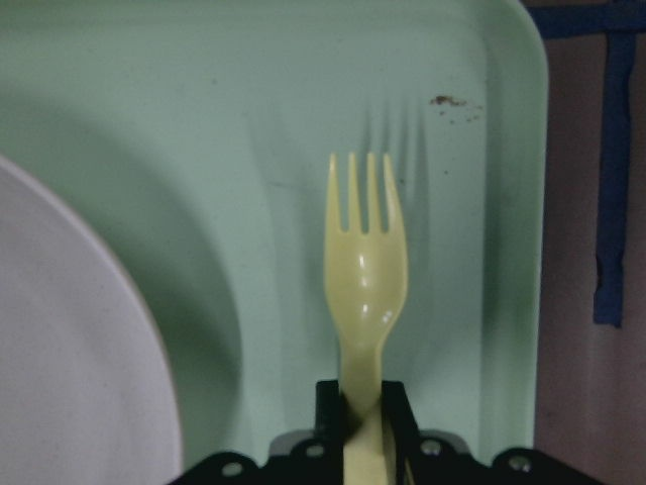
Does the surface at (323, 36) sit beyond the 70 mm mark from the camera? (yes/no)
yes
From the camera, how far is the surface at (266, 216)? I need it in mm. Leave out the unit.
158
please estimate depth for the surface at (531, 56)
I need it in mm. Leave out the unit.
144
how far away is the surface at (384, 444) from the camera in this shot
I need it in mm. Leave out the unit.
148
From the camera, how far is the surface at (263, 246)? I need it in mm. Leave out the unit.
159
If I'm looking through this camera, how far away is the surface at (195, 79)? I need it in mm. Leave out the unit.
151
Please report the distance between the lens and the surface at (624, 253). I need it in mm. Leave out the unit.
162
